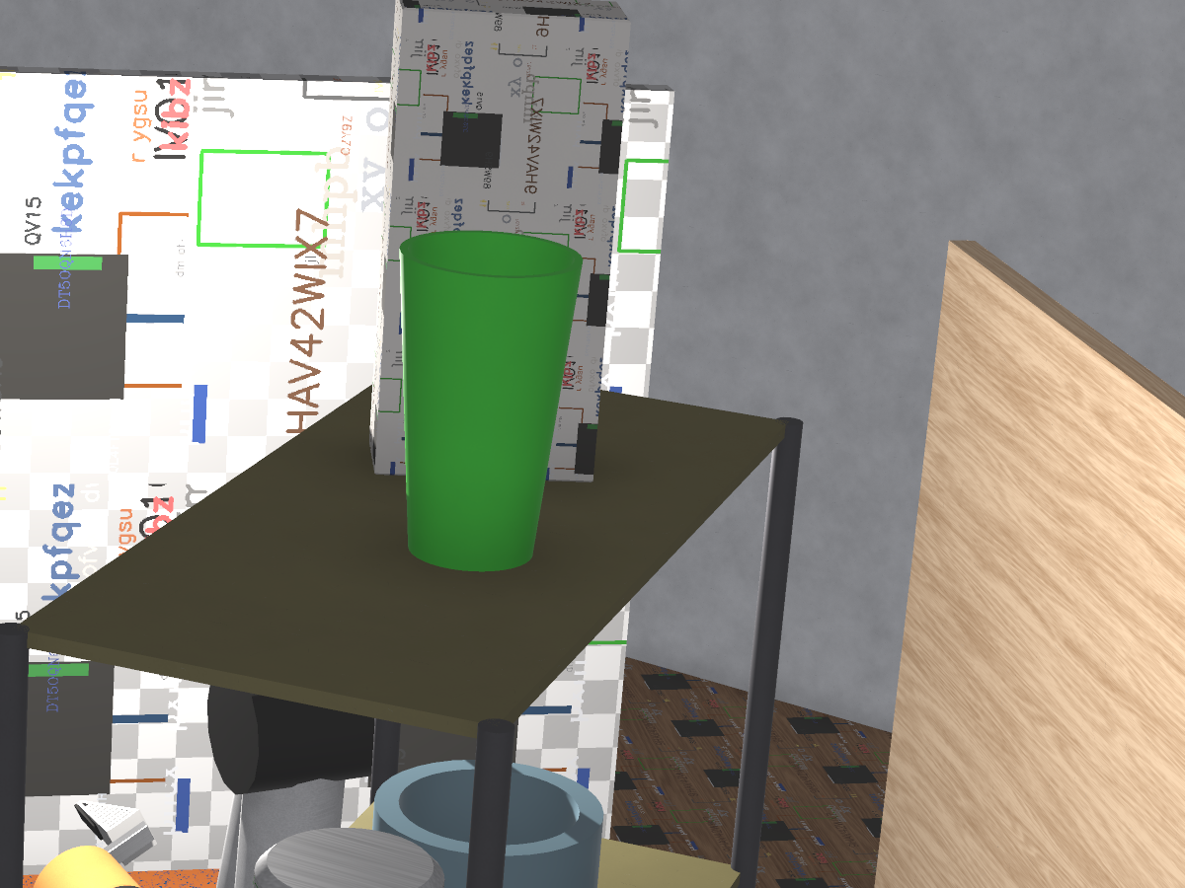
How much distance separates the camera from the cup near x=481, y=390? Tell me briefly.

About 113 cm from the camera.

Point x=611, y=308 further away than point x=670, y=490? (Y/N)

Y

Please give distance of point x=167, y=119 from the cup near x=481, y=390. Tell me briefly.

Looks like 108 cm.

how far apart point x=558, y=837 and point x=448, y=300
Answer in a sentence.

They're about 30 cm apart.

